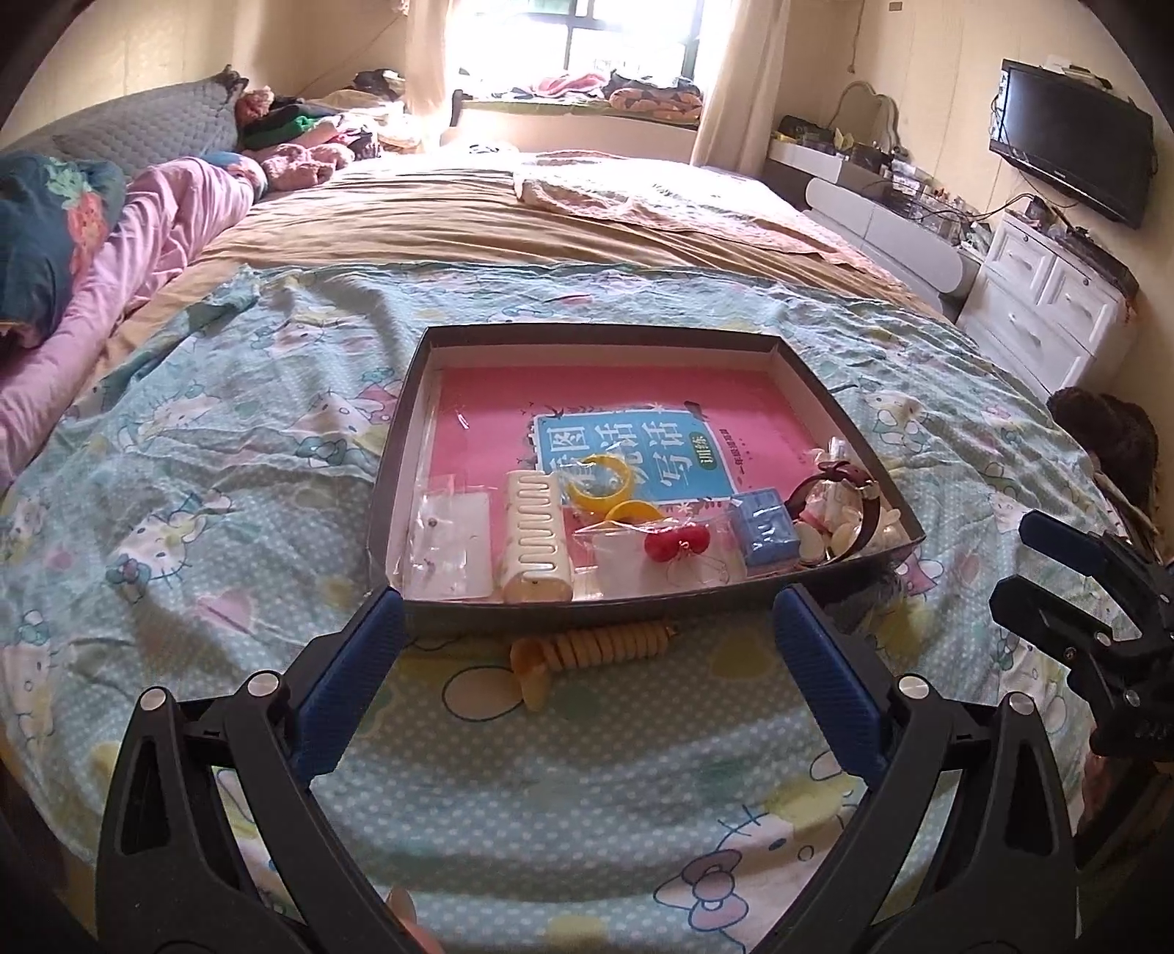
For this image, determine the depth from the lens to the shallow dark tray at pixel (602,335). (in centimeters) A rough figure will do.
34 cm
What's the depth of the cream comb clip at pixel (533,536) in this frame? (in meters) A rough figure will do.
0.19 m
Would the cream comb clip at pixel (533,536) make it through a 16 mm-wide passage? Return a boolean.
False
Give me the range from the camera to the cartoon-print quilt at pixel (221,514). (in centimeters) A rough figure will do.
21 cm
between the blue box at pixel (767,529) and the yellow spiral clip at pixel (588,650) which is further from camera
The blue box
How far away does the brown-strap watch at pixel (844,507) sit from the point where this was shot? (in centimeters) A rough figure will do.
25 cm
